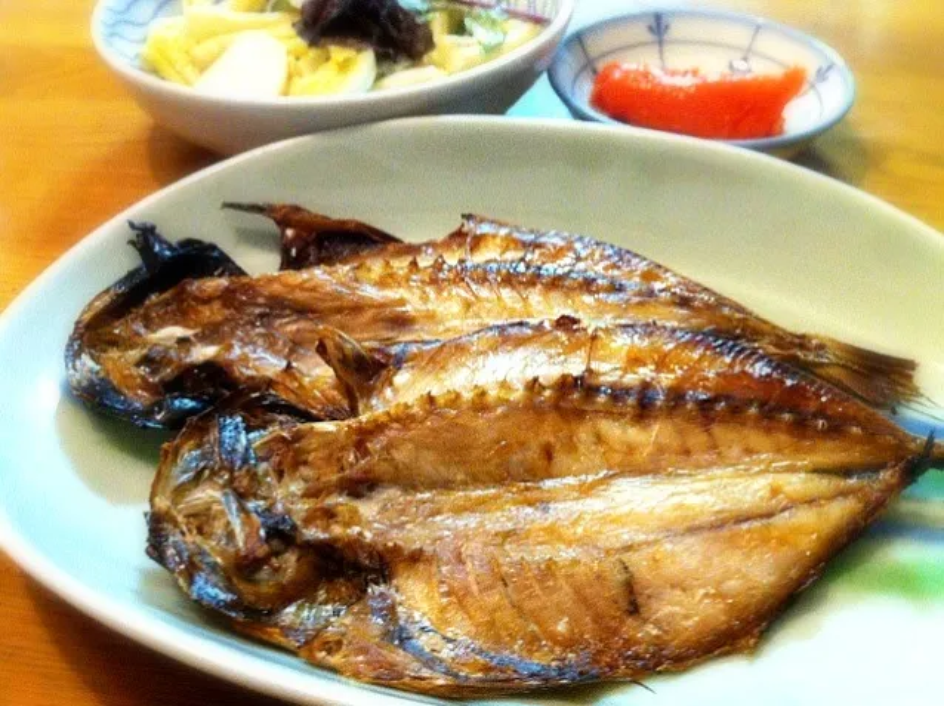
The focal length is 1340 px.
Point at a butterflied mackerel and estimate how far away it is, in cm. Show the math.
Position in the image: (398, 314)
Edges: (73, 338), (907, 361)
Size in pixels = √((907 − 73)² + (361 − 338)²) = 834 px
Physical size ≈ 21.0 cm
Depth = focal length × physical size / size in pixels = 1340 × 21.0 / 834 = 33.7 cm
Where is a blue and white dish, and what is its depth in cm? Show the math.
Position in the image: (709, 56)
Edges: (564, 45), (854, 83)
Size in pixels = √((854 − 564)² + (83 − 45)²) = 292 px
Physical size ≈ 10.0 cm
Depth = focal length × physical size / size in pixels = 1340 × 10.0 / 292 = 45.9 cm
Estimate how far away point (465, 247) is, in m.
0.351
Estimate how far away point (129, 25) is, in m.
0.442
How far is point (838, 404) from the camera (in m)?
0.306
